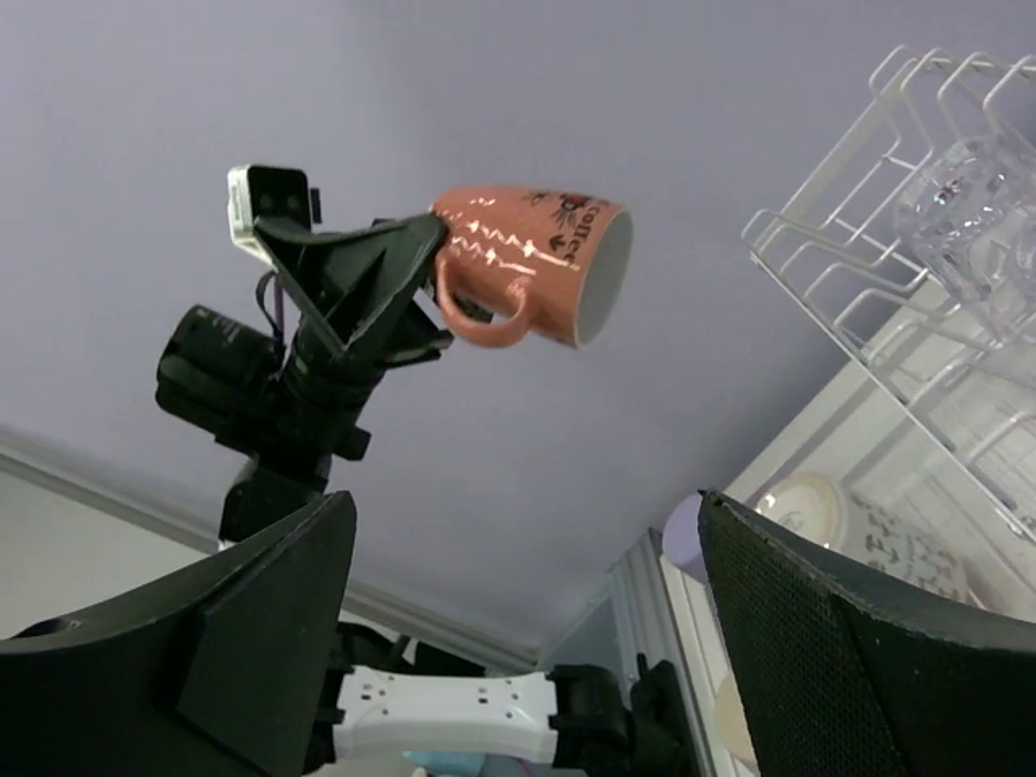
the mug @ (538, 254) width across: 6.0 centimetres
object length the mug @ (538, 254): 8.9 centimetres
